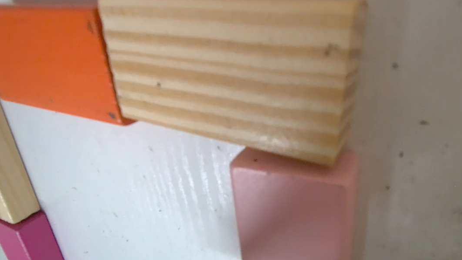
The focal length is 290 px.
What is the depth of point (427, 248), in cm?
7.5
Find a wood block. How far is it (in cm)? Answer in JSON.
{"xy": [239, 70], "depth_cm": 6.0}
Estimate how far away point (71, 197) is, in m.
0.130
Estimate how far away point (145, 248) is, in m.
0.123
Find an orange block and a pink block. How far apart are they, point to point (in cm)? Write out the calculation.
Orange block: pixel (39, 45), depth: about 8.1 cm
Pink block: pixel (295, 197), depth: about 6.6 cm
Gap across the image: about 7.9 cm
Depth gap = 8.1 - 6.6 = 1.5 cm
Straight-line distance = sqrt(gap across the image^2 + depth gap^2) = sqrt(7.9^2 + 1.5^2) = 8.0 cm
